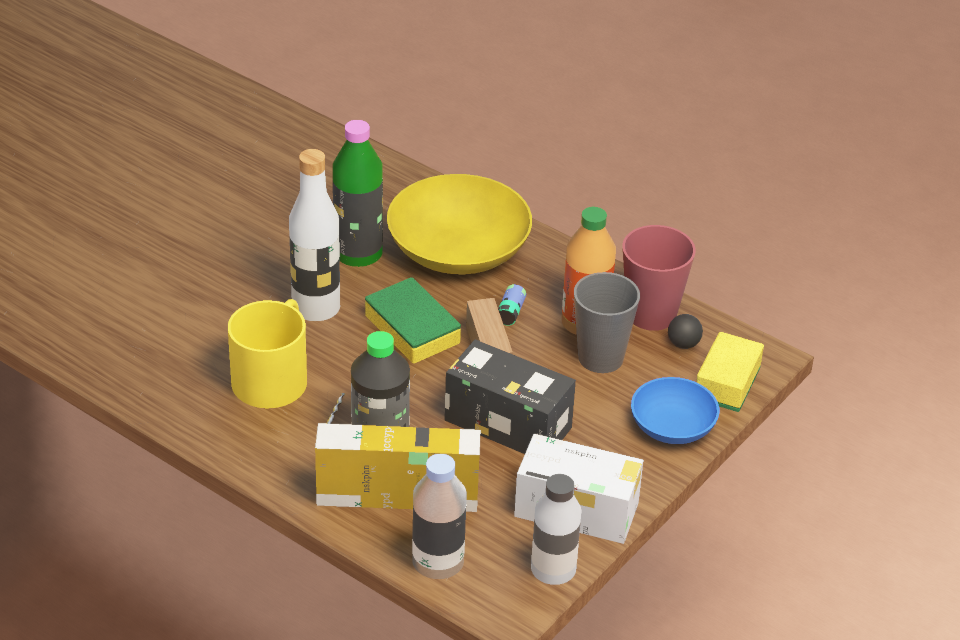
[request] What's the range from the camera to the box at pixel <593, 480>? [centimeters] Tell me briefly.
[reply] I'd estimate 231 cm.
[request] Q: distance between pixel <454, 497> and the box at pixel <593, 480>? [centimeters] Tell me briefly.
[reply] Straight line: 18 cm.
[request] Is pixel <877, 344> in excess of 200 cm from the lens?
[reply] Yes.
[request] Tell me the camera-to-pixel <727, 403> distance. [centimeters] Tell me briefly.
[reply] That's 249 cm.
